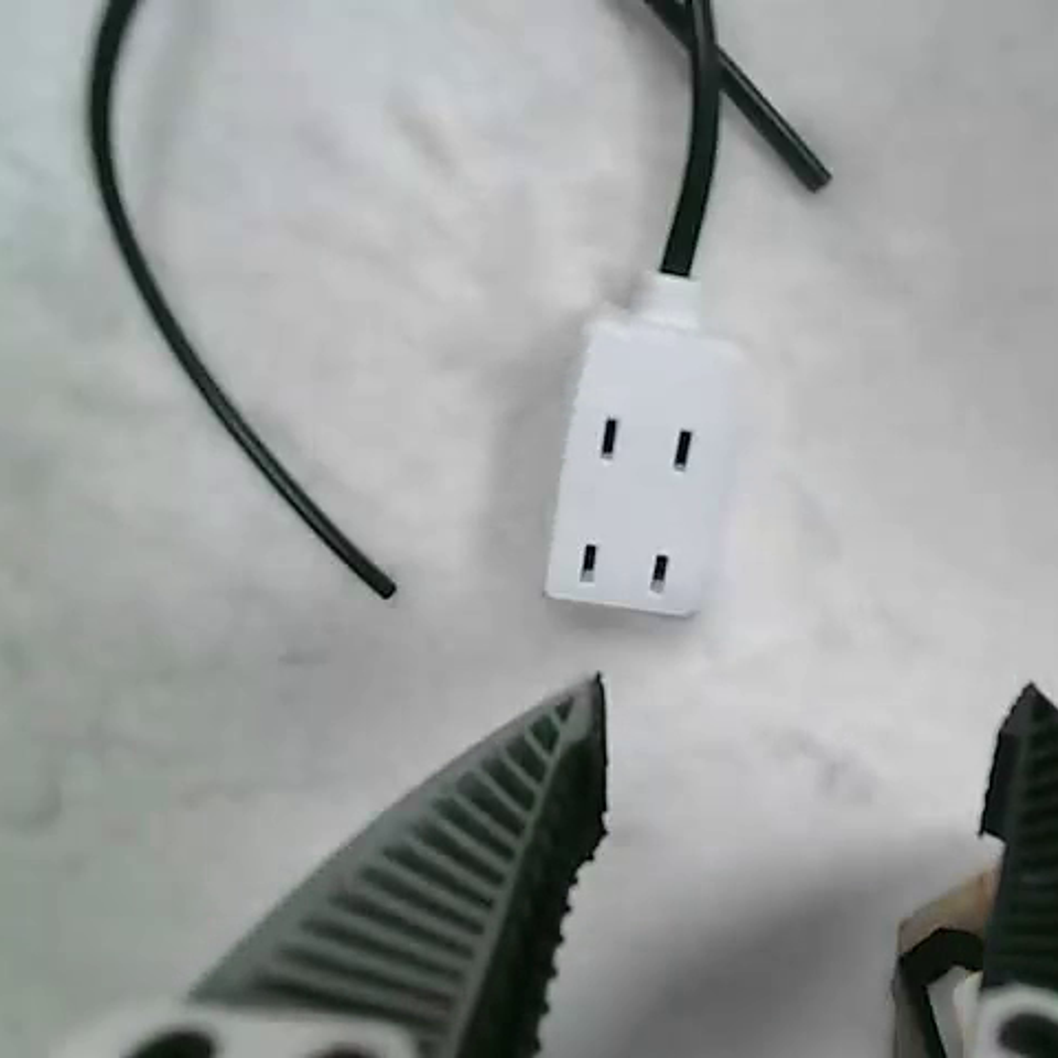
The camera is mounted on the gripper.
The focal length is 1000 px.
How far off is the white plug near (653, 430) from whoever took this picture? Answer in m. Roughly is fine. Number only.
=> 0.16
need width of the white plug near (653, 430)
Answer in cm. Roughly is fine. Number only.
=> 3
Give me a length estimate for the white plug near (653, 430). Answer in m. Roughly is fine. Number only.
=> 0.06
